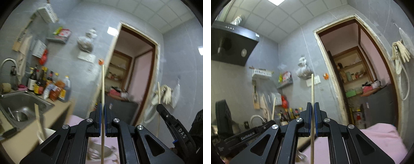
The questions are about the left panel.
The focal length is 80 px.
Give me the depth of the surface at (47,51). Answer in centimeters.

70.6cm.

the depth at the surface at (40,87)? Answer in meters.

0.538m.

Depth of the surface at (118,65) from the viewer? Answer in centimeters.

217.4cm.

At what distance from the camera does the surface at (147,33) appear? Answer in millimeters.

880mm.

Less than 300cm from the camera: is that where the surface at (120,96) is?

Yes.

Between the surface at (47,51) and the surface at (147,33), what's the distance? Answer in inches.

57.3in.

